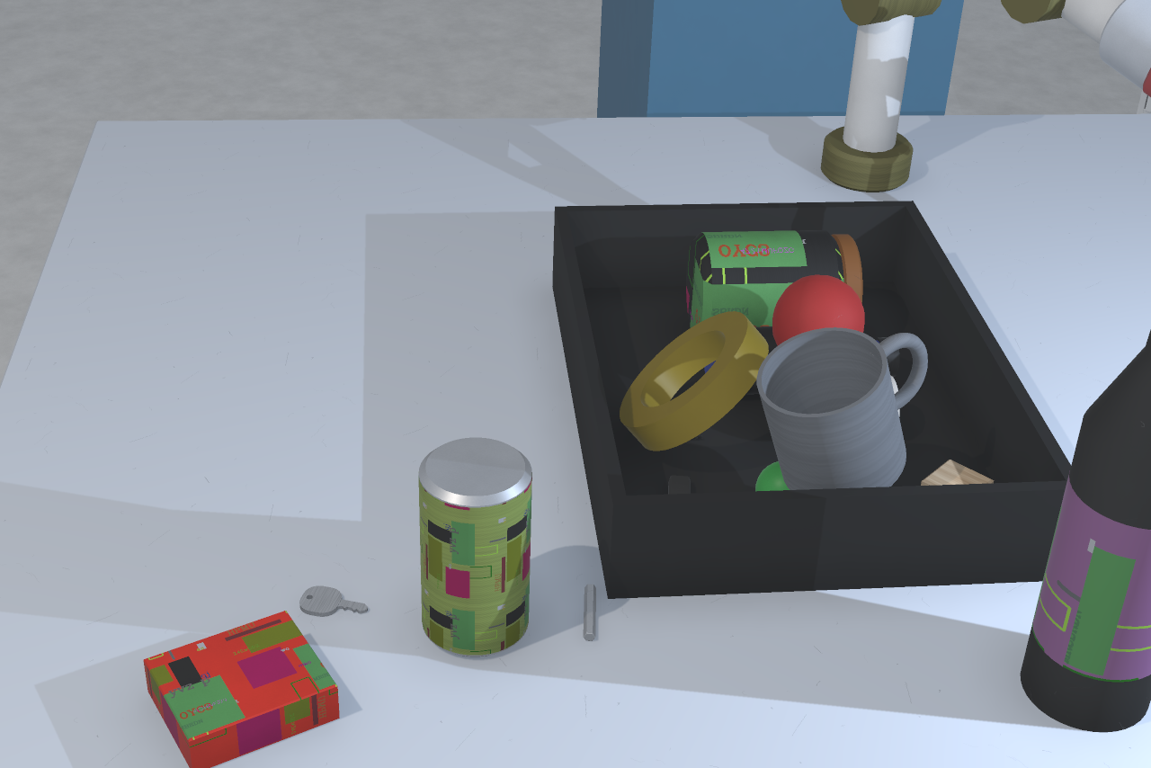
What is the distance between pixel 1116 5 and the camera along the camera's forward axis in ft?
3.804

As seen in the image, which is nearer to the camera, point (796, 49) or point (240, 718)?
point (240, 718)

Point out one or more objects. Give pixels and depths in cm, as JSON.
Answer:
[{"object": "can", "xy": [475, 546], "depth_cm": 94.2}]

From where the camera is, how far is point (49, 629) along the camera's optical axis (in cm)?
100.2

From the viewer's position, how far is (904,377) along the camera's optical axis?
1.270 m

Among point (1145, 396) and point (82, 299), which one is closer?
point (1145, 396)

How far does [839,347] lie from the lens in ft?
3.506

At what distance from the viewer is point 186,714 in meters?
0.909

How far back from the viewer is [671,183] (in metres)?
1.548

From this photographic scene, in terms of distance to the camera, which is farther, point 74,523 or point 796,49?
point 796,49

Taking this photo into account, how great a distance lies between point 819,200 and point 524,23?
2.520 meters

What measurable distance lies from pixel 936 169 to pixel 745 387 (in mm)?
574

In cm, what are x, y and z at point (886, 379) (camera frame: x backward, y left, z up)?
(-101.9, -19.3, 0.3)

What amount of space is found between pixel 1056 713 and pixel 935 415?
0.314 metres

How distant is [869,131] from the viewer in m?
1.527

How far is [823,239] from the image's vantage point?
4.161 feet

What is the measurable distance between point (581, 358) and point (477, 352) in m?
0.146

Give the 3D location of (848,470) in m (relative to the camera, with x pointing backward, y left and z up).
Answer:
(-1.035, -0.172, -0.055)
